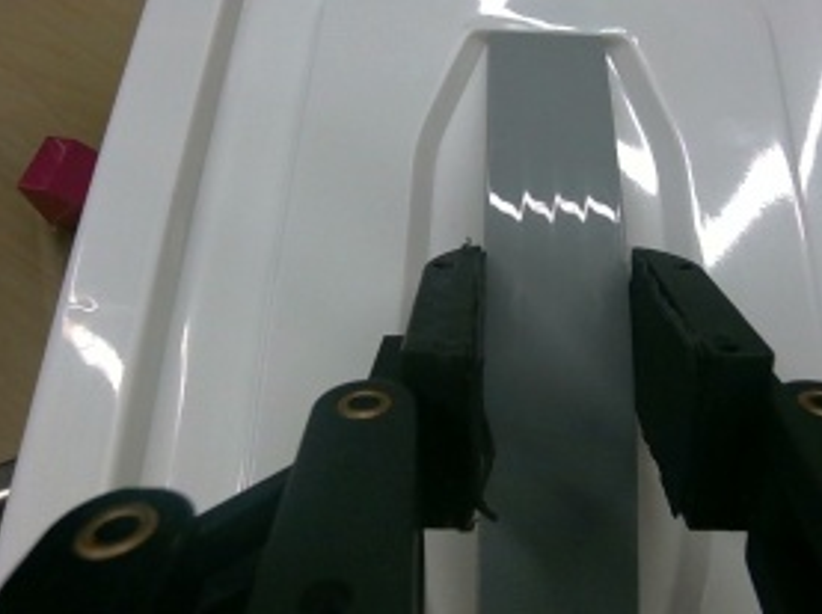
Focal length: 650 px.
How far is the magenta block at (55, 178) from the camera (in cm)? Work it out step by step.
Real size ≈ 3.8 cm
Opposite edges: (43, 216), (69, 140)
Apparent size = √((69 - 43)² + (216 - 140)²) = 80 px
Depth = focal length × real size / apparent size = 650 × 3.8 / 80 = 30.9 cm
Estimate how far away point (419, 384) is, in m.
0.074
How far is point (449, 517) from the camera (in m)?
0.078
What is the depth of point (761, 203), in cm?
16.0
